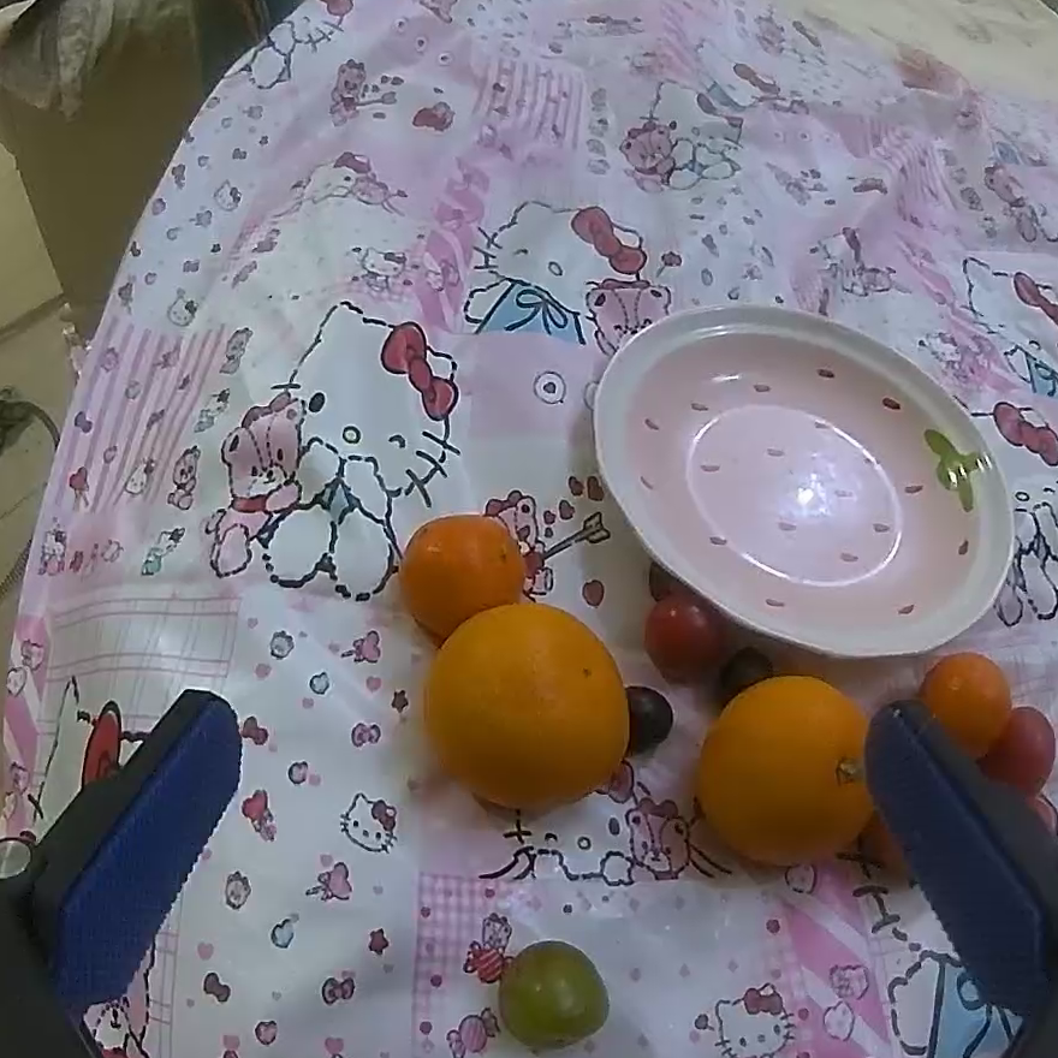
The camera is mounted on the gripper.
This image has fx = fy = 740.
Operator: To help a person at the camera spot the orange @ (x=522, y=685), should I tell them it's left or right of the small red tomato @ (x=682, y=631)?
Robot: left
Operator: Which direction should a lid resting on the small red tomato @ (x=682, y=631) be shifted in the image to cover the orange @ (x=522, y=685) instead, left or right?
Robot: left
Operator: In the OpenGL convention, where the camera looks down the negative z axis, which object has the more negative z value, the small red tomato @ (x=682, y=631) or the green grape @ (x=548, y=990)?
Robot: the small red tomato
